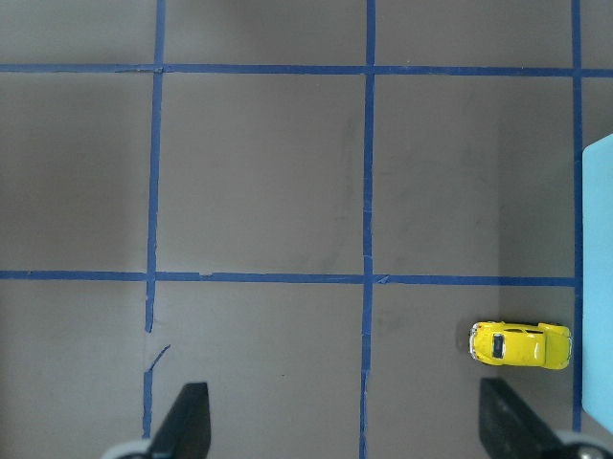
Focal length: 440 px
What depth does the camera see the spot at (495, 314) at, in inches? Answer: About 19.8 in from the camera.
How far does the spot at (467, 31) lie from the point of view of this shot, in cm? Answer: Somewhere near 50.8 cm.
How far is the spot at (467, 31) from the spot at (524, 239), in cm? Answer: Roughly 24.8 cm in a straight line.
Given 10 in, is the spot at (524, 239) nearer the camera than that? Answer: No.
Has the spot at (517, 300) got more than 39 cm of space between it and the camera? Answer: Yes.
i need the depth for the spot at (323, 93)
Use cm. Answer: Maybe 50.8 cm.
